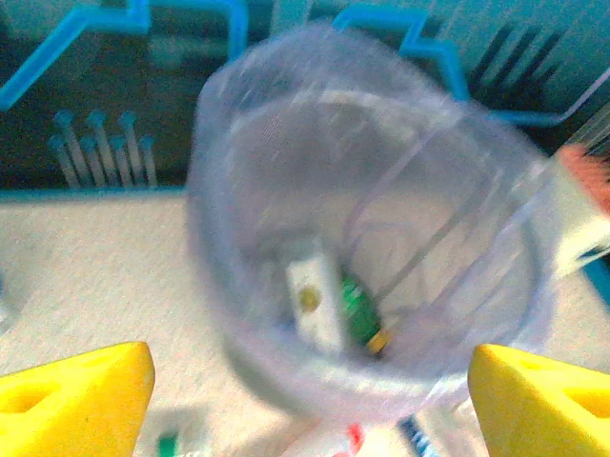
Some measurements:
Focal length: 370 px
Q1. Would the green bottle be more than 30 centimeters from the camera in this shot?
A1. yep

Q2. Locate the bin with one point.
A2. (238, 314)

